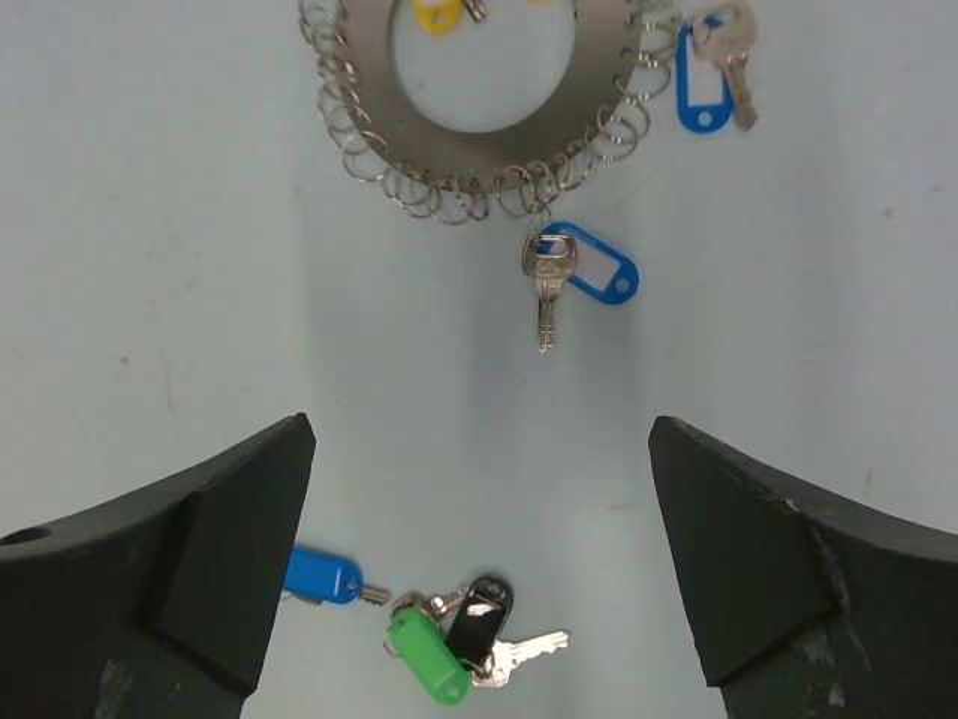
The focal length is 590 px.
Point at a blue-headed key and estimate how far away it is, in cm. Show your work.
Pixel: (318, 575)
Edges: (334, 602), (345, 557)
Size in the image = sqrt((345 - 334)^2 + (602 - 557)^2) = 46 px
Real size ≈ 2.2 cm
Depth = focal length * real size / size in the image = 590 * 2.2 / 46 = 28.2 cm
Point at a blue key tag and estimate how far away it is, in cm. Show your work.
Pixel: (606, 276)
Edges: (574, 285), (602, 241)
Size in the image = sqrt((602 - 574)^2 + (285 - 241)^2) = 52 px
Real size ≈ 2.3 cm
Depth = focal length * real size / size in the image = 590 * 2.3 / 52 = 26.1 cm
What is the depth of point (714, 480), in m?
0.108
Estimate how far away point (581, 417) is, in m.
0.270
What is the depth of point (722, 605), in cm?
10.6
